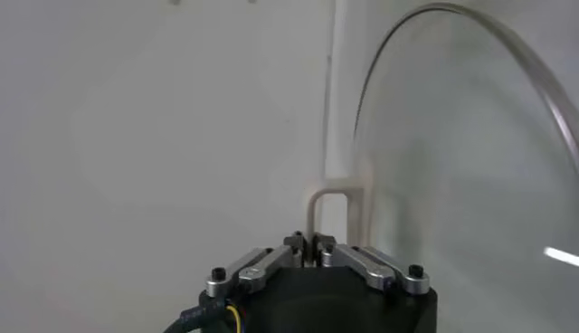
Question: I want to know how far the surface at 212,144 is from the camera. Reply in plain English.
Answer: Its depth is about 51 cm.

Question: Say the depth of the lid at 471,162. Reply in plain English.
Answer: The lid at 471,162 sits about 17 cm away.

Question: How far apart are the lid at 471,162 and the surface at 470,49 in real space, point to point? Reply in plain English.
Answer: Looks like 7 cm.

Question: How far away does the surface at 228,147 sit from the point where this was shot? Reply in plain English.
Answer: 52 cm from the camera.

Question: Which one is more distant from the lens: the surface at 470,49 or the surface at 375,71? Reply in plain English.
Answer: The surface at 375,71 is farther.

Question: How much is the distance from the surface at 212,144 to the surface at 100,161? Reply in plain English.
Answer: About 19 cm apart.

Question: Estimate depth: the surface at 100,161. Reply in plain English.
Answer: Somewhere near 49 cm.

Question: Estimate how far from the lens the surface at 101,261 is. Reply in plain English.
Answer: 53 cm from the camera.

